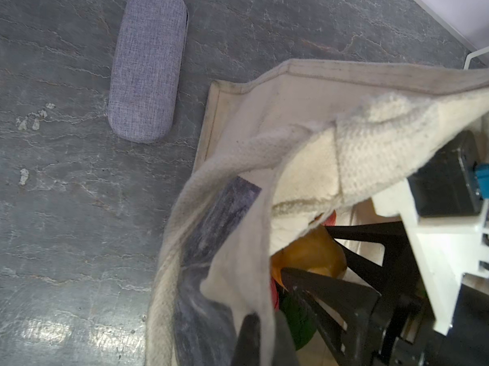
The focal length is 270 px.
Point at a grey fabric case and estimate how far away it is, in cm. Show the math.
Position in the image: (152, 32)
Edges: (113, 58), (179, 69)
Size in the image = sqrt((179 - 113)^2 + (69 - 58)^2) = 67 px
Physical size ≈ 6.4 cm
Depth = focal length * physical size / size in the image = 270 * 6.4 / 67 = 25.8 cm
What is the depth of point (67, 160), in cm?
27.3
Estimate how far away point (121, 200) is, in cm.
29.1
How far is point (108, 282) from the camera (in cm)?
28.2
